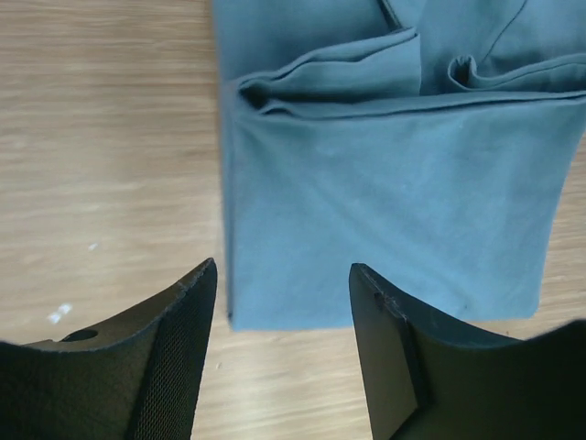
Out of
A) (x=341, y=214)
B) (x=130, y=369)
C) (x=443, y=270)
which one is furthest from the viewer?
(x=443, y=270)

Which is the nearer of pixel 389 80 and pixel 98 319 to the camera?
pixel 389 80

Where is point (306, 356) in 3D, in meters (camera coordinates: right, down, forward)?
(0.011, 0.114, 0.305)

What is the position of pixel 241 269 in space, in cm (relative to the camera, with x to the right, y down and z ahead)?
(-3.5, 3.1, 24.1)

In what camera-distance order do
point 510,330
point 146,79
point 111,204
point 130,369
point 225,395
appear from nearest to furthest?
point 130,369
point 146,79
point 111,204
point 225,395
point 510,330

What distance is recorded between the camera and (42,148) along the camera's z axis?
0.665ft

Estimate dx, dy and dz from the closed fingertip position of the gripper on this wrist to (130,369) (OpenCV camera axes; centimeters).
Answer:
(-2.7, 0.9, -8.4)

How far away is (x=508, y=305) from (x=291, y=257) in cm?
19.6

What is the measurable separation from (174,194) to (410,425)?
0.19 meters

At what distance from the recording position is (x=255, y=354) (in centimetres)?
29.3

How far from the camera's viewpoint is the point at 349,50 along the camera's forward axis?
7.67 inches

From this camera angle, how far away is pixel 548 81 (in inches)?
9.22

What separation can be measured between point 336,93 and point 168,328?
16.7cm

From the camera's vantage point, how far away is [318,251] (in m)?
0.26

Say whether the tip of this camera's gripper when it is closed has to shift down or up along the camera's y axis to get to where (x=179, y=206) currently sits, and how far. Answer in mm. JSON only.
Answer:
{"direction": "up", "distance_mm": 28}

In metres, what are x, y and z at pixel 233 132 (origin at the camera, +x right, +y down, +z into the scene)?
(-0.036, -0.053, 0.215)

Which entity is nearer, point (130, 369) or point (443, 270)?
point (130, 369)

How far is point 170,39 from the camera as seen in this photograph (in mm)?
195

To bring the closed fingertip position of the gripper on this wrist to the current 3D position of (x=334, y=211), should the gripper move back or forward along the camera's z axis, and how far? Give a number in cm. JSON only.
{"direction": "forward", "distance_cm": 9.7}

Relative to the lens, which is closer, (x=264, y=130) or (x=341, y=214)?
(x=264, y=130)

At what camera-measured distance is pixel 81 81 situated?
194mm

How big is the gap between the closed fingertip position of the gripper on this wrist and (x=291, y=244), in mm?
100

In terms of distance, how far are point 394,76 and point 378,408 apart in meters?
0.18

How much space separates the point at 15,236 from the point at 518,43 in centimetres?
34.2

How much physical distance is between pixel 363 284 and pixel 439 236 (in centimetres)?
17.3

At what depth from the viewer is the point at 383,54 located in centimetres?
20.0

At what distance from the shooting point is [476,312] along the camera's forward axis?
298 millimetres
